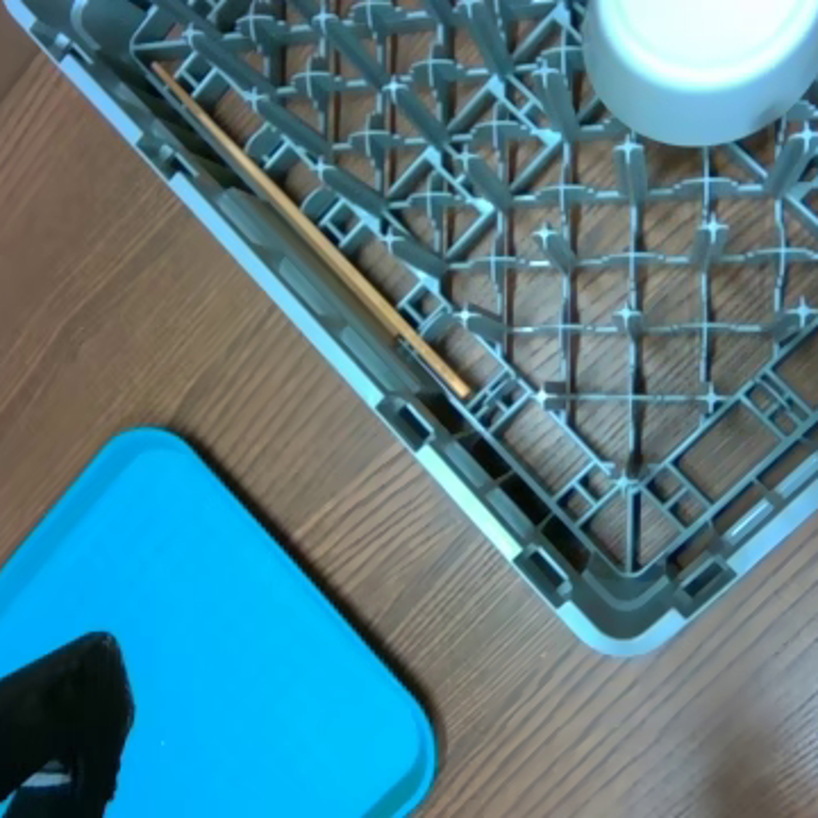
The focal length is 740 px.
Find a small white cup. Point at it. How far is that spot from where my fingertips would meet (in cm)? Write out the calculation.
Where the fingertips would meet: pixel (476, 676), depth ≈ 9.5 cm
Small white cup: pixel (703, 67), depth ≈ 31.5 cm
Forward = object depth − fingertip depth = 31.5 − 9.5 = 22.0 cm
Right of the fingertips ≈ 9.7 cm
Down from the fingertips ≈ -18.0 cm
Total distance = √(forward² + right² + down²) = √(22.0² + 9.7² + (-18.0)²) = 30.0 cm
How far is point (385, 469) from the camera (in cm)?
45.4
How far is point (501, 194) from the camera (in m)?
0.409
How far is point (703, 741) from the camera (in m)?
0.411
